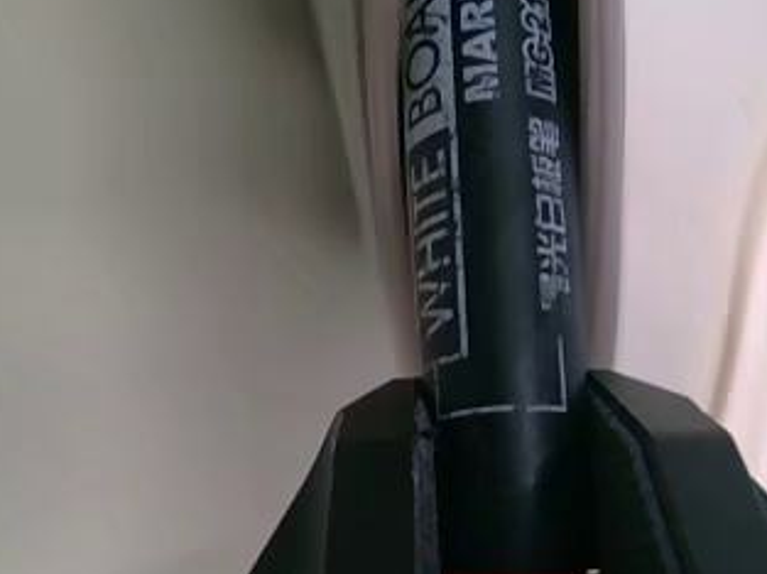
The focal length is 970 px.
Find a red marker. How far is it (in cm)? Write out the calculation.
Location: (486, 256)
Edge pixels: (423, 357), (577, 349)
Apparent size = √((577 − 423)² + (357 − 349)²) = 154 px
Actual size ≈ 1.5 cm
Depth = focal length × actual size ÷ apparent size = 970 × 1.5 ÷ 154 = 9.4 cm
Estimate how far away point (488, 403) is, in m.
0.089
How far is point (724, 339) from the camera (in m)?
0.354
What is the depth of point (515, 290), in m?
0.091
